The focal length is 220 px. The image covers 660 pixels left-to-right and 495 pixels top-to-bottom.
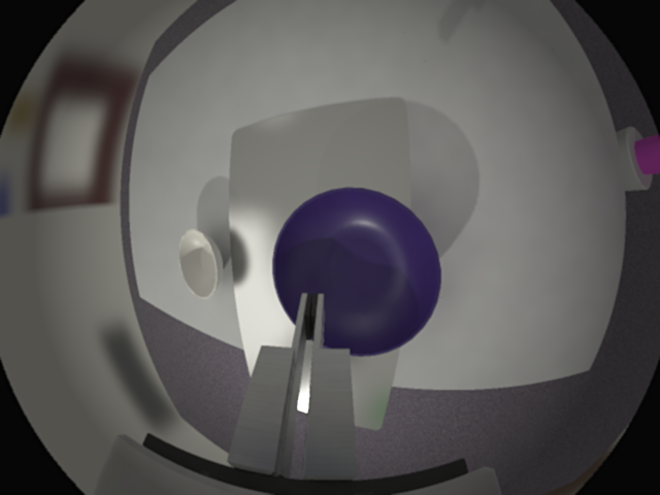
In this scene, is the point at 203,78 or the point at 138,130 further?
the point at 138,130

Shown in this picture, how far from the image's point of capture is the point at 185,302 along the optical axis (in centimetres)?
37.3

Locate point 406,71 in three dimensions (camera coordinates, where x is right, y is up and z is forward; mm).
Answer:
(86, 197, 175)

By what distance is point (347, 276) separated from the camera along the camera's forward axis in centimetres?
23.0

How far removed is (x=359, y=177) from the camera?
0.214 meters

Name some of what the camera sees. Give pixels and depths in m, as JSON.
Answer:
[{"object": "bowl", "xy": [359, 268], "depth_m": 0.224}]

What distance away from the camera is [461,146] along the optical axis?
0.172 m

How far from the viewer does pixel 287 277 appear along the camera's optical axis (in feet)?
0.739

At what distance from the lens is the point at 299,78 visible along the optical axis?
22.1cm

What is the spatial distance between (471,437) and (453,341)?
193.0 cm

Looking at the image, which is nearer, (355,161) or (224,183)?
(355,161)

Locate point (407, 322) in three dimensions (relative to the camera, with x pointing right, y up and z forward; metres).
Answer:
(0.073, -0.071, 0.187)

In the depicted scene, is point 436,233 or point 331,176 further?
point 331,176

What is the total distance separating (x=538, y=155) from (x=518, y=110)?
53mm

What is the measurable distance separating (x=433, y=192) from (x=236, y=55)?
39.9 cm

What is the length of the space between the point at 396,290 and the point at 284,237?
0.410ft

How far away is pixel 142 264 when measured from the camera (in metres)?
0.452

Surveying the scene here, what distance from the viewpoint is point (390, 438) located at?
4.095 ft
